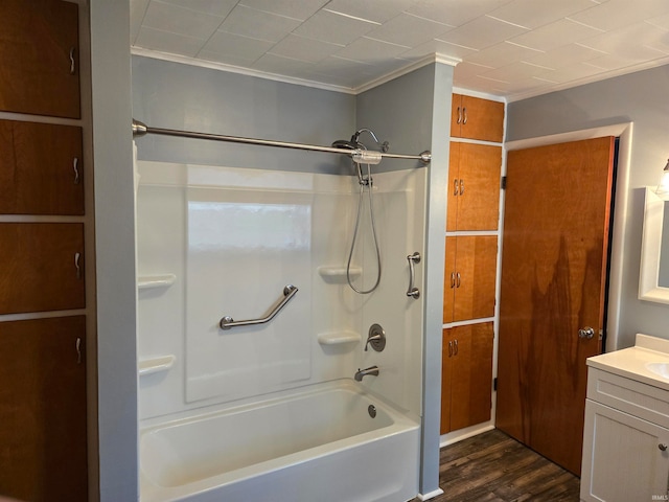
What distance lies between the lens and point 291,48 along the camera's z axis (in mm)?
2170

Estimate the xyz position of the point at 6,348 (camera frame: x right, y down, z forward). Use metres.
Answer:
(-1.25, 0.37, 1.70)

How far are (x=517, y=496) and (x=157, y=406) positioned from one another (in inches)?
80.9

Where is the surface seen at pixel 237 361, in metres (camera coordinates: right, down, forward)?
(-0.56, 0.64, 2.60)

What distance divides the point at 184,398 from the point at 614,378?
7.21ft

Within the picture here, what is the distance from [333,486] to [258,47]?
2.16 m

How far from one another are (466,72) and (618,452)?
2.09 meters

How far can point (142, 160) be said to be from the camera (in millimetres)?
2268

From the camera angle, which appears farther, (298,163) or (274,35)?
(298,163)

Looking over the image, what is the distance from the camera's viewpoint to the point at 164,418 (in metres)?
2.41

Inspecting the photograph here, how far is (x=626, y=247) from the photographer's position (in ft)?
8.04

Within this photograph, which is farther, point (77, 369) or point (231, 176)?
point (231, 176)

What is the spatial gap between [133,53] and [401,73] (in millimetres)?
1395

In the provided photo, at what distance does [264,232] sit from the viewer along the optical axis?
2615mm

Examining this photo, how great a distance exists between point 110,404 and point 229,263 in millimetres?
1062

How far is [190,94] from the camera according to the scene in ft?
7.79

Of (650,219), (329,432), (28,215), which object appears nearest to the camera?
(28,215)

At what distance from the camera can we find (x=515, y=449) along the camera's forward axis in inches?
118

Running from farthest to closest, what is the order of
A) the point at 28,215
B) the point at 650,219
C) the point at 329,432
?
the point at 329,432
the point at 650,219
the point at 28,215

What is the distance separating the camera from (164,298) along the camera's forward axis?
236 cm

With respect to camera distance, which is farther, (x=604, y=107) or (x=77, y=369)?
(x=604, y=107)

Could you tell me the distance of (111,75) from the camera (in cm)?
151

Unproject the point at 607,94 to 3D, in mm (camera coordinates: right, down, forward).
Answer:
(1539, -880, 2510)
